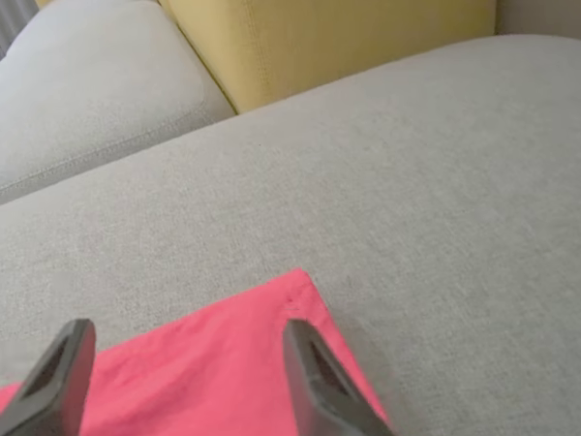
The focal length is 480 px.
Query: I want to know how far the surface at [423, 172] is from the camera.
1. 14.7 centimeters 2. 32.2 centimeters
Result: 2.
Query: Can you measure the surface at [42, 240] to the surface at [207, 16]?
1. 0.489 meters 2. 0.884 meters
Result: 1.
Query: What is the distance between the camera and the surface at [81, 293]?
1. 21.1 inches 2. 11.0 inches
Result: 2.
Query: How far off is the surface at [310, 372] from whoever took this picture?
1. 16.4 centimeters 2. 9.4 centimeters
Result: 2.
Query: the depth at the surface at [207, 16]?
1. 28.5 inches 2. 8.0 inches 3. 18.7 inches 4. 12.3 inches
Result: 1.
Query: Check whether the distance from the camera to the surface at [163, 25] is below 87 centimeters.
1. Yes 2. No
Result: 2.
